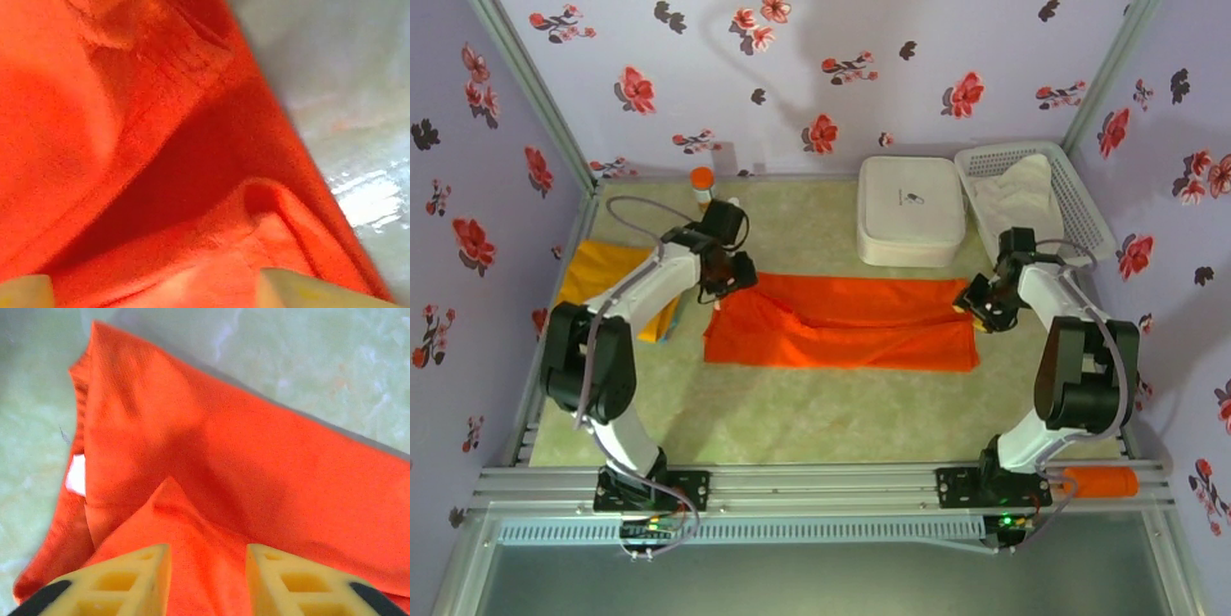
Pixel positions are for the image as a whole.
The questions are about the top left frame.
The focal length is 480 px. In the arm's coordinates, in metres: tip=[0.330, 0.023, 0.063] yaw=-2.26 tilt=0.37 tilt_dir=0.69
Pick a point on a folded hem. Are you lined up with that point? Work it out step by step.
Folded hem: pixel (155, 34)
Spot straight below the gripper: (211, 180)
Gap right in the picture ≈ -0.014 m
Gap up in the picture ≈ 0.041 m
Picture right, in the arm's axes = (cos(yaw), sin(yaw)) = (cos(-2.26), sin(-2.26)) = (-0.636, -0.772)
Picture up, in the arm's axes = (-sin(yaw), cos(yaw)) = (0.772, -0.636)
Move = gap right × picture right + gap up × picture up = -0.014 × (-0.636, -0.772) + 0.041 × (0.772, -0.636) = (0.041, -0.015) m
Target = tip + move = (0.330, 0.023) + (0.041, -0.015) = (0.371, 0.008) m
Distance to move = √(0.041² + (-0.015)²) = 0.044 m
Lined up (within 0.02 m)? 0.044 ≥ 0.02, so no
